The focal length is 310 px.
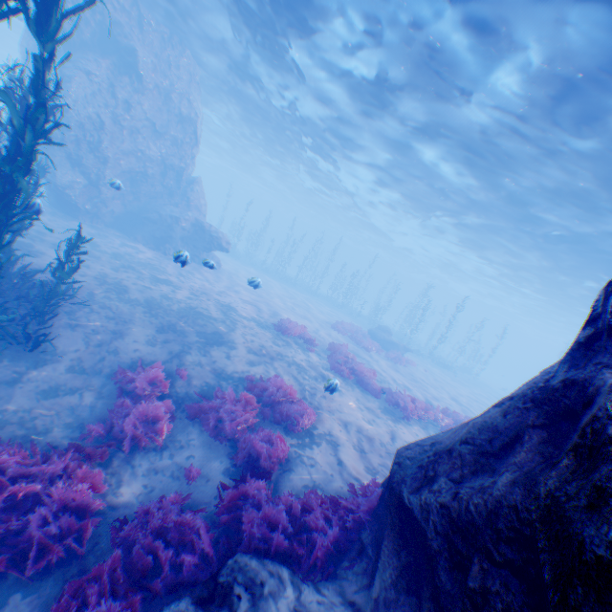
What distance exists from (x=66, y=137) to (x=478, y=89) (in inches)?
782

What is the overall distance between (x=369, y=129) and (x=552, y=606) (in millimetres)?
21392

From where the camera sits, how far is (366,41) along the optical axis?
12.2 m

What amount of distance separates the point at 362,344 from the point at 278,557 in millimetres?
18335

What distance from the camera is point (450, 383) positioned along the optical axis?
26109 millimetres

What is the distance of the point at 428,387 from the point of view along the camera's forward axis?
66.7 feet

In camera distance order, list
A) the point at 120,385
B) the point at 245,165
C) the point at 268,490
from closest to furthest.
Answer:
1. the point at 268,490
2. the point at 120,385
3. the point at 245,165

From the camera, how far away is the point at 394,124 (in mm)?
16969

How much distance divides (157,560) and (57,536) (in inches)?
56.1

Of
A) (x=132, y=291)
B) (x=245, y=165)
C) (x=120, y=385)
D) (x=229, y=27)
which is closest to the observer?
(x=120, y=385)

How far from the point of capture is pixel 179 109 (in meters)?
20.6

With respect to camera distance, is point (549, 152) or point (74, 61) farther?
point (74, 61)

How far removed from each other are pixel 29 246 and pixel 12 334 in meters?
5.49

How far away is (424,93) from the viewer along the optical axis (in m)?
13.5

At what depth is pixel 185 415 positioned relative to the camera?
7.73 meters

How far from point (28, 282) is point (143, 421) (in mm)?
6394

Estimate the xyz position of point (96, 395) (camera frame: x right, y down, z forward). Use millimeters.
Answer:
(-5061, 2156, 7379)

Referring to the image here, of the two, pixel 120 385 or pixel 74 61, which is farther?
pixel 74 61

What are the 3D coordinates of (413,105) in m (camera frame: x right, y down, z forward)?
(5.14, -9.57, 14.62)

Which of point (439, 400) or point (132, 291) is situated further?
point (439, 400)

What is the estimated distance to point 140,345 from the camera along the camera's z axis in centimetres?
942

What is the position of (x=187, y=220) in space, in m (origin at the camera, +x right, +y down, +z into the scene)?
(-8.08, -5.86, 20.94)

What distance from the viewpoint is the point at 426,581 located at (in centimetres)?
307
